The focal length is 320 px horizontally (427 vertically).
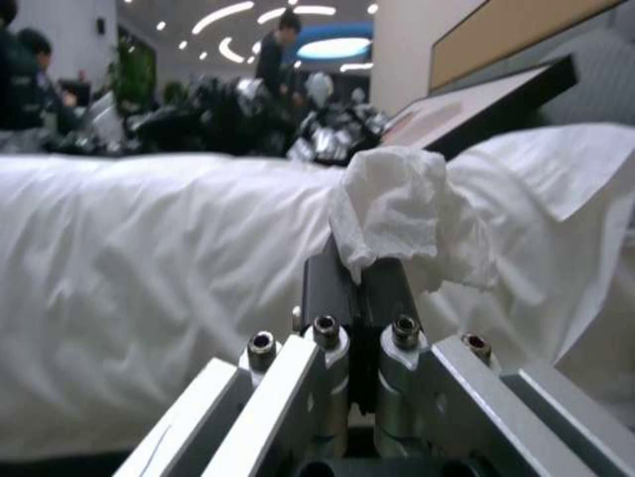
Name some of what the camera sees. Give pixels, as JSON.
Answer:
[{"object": "crumpled white paper scrap", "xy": [404, 211]}]

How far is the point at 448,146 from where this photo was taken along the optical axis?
1.384 ft

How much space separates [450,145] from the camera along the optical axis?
0.42m
